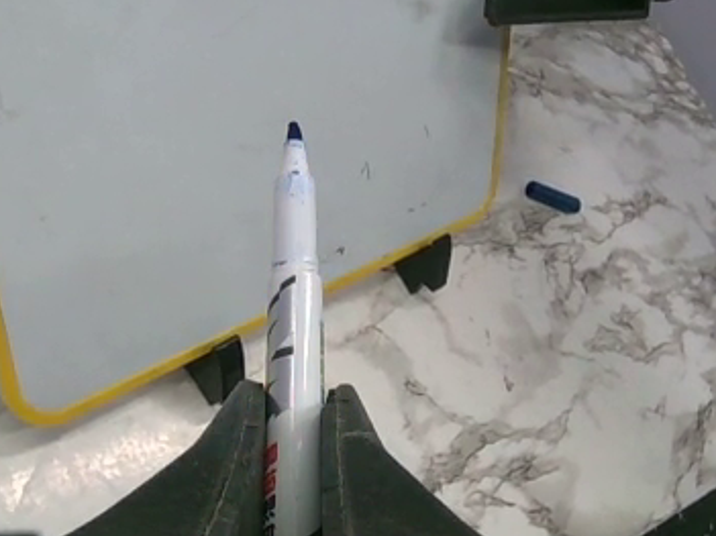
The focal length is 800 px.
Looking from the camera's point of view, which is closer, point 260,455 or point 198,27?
point 260,455

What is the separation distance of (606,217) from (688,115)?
216 millimetres

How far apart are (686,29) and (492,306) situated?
0.487 m

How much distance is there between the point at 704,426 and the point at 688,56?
42.9 centimetres

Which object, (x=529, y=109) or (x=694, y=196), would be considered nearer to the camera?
(x=529, y=109)

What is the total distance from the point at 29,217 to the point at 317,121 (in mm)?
132

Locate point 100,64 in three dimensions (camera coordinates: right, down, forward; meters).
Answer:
(-0.085, -0.067, 0.262)

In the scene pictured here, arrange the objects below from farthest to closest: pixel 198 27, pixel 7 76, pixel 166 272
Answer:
1. pixel 166 272
2. pixel 198 27
3. pixel 7 76

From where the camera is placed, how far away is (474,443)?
0.423 metres

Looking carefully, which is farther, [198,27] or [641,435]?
[641,435]

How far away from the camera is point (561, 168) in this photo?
0.587 metres

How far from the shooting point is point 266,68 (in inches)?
12.39

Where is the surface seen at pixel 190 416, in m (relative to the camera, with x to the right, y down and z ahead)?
(-0.073, 0.065, 0.341)

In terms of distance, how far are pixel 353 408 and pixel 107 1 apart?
18.6 cm

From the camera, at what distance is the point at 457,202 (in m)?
0.445

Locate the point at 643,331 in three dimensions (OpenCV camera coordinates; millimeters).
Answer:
(195, 44, 551)

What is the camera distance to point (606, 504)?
45.6cm

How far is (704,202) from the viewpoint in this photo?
680 mm

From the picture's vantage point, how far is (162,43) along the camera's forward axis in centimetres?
27.7

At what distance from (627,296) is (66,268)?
0.404m

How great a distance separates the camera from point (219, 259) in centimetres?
32.5

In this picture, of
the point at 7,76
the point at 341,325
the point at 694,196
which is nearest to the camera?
the point at 7,76

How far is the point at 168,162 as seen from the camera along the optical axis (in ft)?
0.964
